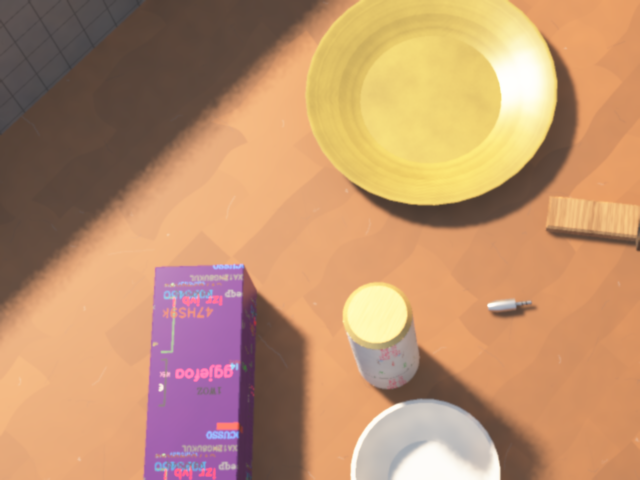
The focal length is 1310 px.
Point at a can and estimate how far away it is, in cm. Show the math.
Location: (382, 334)
Endpoints: (351, 346), (413, 325)
Size in the image = sqrt((413 - 351)^2 + (346 - 325)^2) = 65 px
True size ≈ 5.2 cm
Depth = focal length * true size / size in the image = 1310 * 5.2 / 65 = 104.8 cm
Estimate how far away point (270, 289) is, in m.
1.147
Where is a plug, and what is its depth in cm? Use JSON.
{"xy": [506, 305], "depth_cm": 110.8}
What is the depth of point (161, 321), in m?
1.073
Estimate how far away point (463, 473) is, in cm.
106.9
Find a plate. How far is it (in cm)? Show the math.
Location: (431, 96)
Endpoints: (306, 102), (555, 102)
Size in the image = 555 - 306 = 249 px
True size ≈ 22.1 cm
Depth = focal length * true size / size in the image = 1310 * 22.1 / 249 = 116.3 cm
